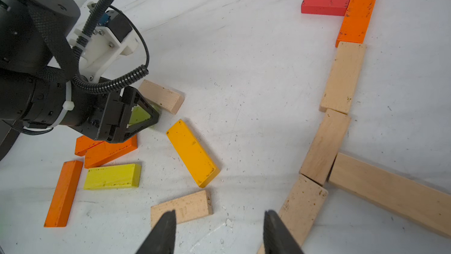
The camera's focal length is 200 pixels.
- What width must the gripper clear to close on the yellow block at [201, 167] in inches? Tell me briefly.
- The yellow block at [201, 167]: about 1.2in.
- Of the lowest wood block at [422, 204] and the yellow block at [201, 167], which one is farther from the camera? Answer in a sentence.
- The yellow block is further.
